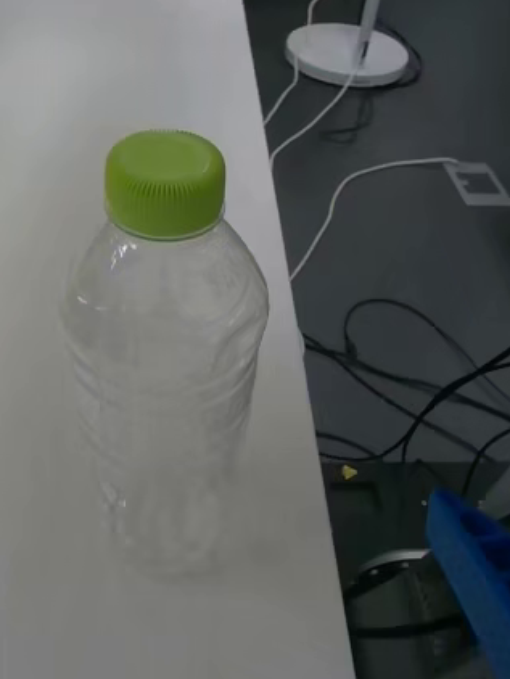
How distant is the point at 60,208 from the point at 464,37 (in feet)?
8.554

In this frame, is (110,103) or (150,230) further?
(110,103)

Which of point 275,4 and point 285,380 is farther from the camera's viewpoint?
point 275,4

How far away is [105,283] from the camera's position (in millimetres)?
172

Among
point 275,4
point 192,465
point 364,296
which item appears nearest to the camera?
point 192,465

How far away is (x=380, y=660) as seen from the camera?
2.068ft

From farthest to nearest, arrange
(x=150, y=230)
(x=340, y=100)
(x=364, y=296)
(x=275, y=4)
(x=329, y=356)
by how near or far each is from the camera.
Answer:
(x=275, y=4)
(x=340, y=100)
(x=364, y=296)
(x=329, y=356)
(x=150, y=230)

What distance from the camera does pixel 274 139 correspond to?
1970mm

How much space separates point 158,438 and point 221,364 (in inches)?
1.47

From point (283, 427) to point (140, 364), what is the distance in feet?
0.621

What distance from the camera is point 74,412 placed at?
346mm

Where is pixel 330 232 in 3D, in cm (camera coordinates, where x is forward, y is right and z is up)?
(167.5, 19.6, 28.0)

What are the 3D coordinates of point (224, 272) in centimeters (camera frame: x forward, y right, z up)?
(17.5, -0.9, 1.9)

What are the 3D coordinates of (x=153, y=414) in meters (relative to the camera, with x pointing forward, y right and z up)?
(0.194, -0.031, -0.023)

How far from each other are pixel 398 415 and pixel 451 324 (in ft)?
1.040

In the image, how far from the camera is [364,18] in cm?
210.2

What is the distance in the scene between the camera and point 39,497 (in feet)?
1.015

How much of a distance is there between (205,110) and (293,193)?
3.988ft

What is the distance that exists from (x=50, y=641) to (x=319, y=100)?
2.139 m

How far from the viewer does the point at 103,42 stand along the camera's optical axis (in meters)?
0.660

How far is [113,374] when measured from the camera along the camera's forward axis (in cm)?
18.5

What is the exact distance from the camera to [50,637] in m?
0.267

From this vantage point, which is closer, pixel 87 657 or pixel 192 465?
pixel 192 465
